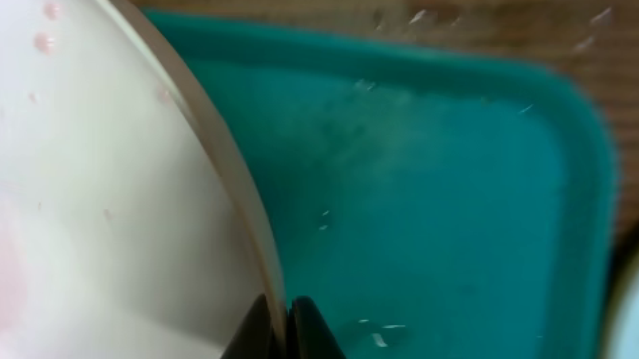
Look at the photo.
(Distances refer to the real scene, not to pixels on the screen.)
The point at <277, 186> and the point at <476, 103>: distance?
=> In the real scene, the point at <277, 186> and the point at <476, 103> are separated by 4.1 inches, point to point.
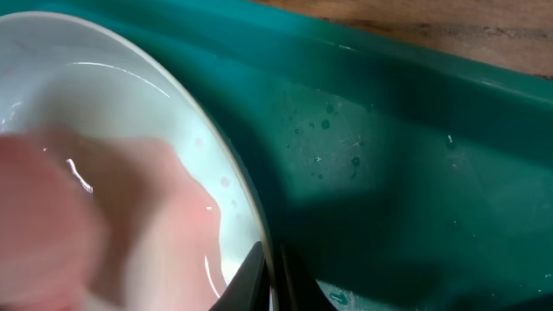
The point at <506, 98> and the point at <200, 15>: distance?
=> In the real scene, the point at <506, 98> and the point at <200, 15> are separated by 3.4 inches, point to point.
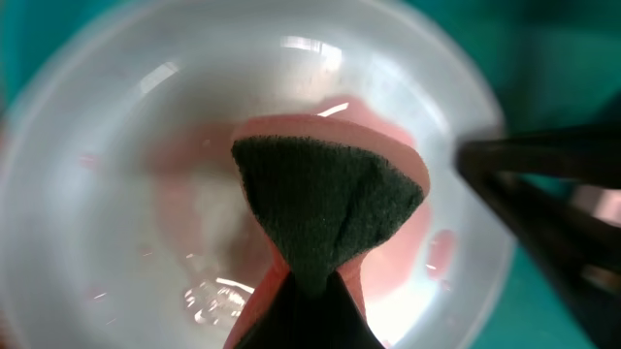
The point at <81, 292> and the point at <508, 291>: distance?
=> In the real scene, the point at <81, 292> and the point at <508, 291> are separated by 7.6 inches, point to point.
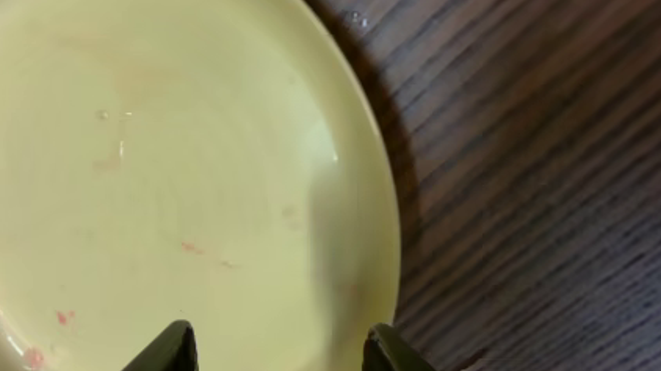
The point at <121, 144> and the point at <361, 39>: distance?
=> In the real scene, the point at <121, 144> and the point at <361, 39> are separated by 3.3 inches, point to point.
